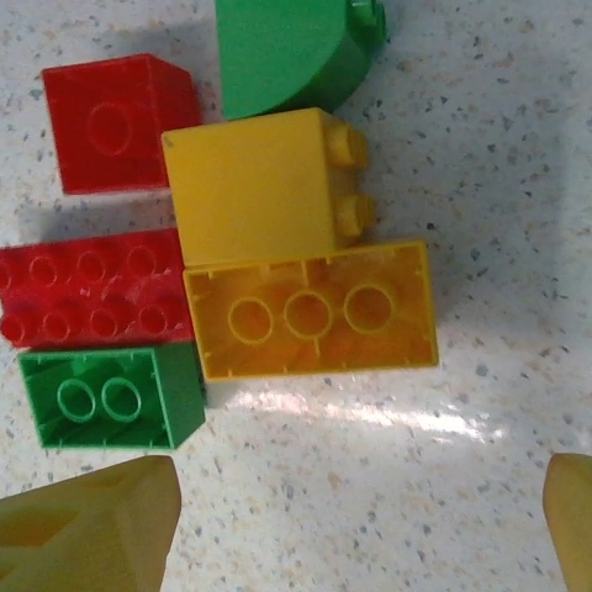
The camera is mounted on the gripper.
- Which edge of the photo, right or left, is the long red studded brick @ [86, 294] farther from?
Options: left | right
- right
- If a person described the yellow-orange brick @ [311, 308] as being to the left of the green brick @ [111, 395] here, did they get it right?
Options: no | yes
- no
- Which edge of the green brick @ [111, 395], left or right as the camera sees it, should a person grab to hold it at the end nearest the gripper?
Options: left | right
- right
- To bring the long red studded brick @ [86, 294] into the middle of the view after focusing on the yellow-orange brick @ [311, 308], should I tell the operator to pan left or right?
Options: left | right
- left
